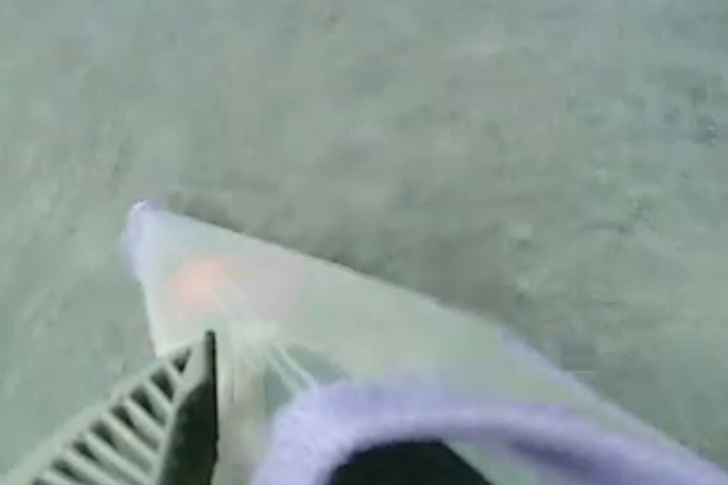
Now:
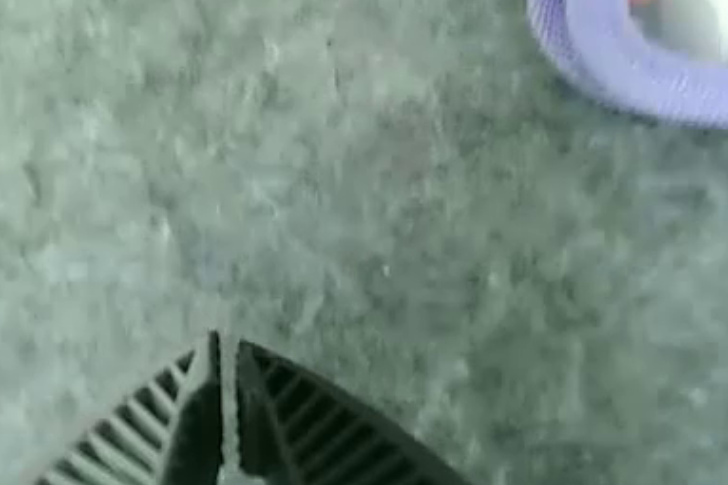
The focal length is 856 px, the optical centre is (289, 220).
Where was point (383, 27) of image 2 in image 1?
hidden
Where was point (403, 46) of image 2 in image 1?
hidden
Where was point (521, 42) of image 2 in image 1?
hidden
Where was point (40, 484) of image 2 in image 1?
on the gripper
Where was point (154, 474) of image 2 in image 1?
on the gripper
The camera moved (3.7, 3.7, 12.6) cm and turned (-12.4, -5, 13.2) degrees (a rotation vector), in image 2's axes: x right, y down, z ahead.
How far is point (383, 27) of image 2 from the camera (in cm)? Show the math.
Same point in image 1: hidden, so can't triangulate
Depth by eye ≈ 17.3 cm
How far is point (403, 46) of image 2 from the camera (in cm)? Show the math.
Same point in image 1: hidden, so can't triangulate
Depth by eye ≈ 17.1 cm
